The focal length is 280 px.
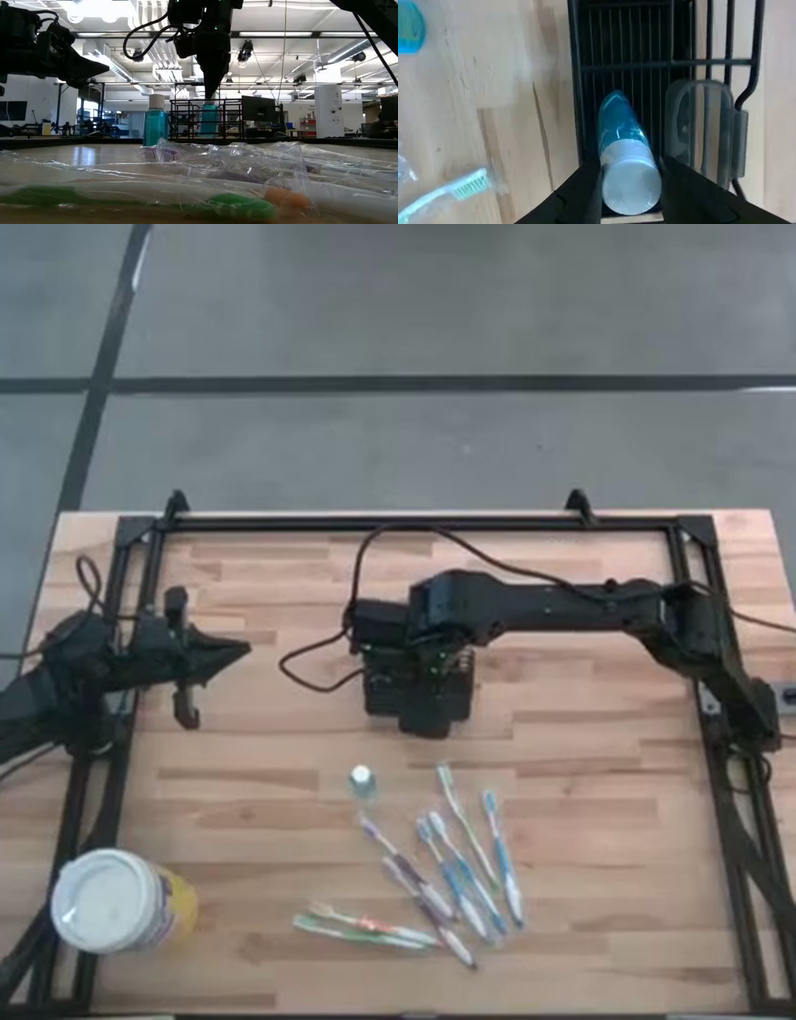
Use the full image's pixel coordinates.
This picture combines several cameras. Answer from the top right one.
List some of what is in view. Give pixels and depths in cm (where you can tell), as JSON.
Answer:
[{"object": "white cap", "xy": [625, 156], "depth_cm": 9.7}, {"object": "clear cup", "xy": [699, 129]}]

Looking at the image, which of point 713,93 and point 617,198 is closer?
point 617,198

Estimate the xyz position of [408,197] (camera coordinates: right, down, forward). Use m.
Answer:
(-0.146, 0.067, 0.220)

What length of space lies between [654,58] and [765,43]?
87mm

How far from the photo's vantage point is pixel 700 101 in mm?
138

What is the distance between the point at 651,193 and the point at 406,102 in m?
0.197

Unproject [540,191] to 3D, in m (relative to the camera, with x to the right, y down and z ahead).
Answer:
(-0.045, 0.064, 0.226)

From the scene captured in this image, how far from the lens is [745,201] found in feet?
0.222

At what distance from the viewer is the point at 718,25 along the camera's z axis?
20.9cm

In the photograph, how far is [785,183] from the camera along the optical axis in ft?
0.761

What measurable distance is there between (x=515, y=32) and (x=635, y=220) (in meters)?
0.178

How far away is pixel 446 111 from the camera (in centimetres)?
21.3

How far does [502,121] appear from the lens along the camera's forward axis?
21.6 cm

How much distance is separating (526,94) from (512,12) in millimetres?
59

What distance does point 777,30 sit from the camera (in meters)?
0.209

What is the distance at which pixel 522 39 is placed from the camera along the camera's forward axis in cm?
20.7

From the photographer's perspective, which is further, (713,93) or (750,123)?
(750,123)

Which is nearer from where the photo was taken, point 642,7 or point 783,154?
point 642,7
